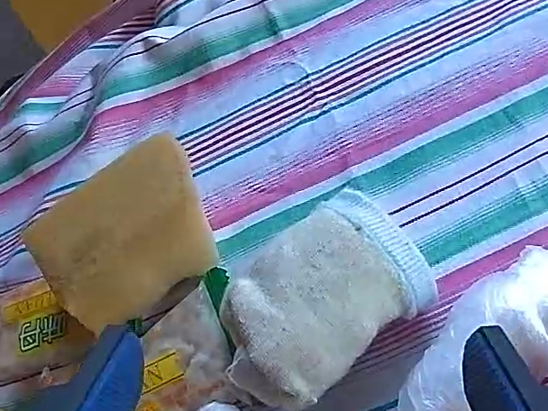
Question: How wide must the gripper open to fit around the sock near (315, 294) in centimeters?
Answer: 5.2

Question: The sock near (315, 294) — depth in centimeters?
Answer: 18.3

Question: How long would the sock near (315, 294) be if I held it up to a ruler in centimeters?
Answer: 7.9

